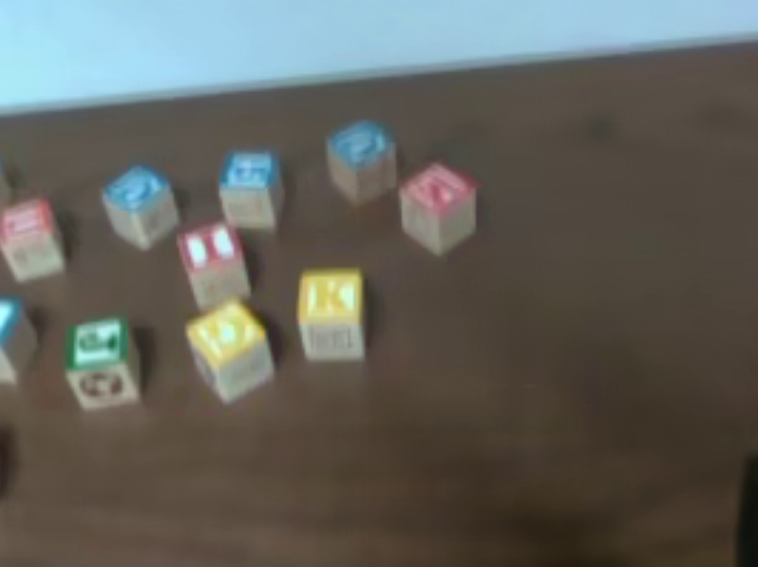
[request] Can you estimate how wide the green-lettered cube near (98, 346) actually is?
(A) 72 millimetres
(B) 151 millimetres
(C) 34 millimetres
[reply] C
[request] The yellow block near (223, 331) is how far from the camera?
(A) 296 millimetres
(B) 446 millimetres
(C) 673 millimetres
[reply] B
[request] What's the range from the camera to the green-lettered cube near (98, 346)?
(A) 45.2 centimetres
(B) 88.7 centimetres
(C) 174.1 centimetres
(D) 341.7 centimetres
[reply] A
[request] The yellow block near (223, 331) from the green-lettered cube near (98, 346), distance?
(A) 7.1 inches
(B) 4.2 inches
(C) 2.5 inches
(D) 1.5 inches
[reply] C
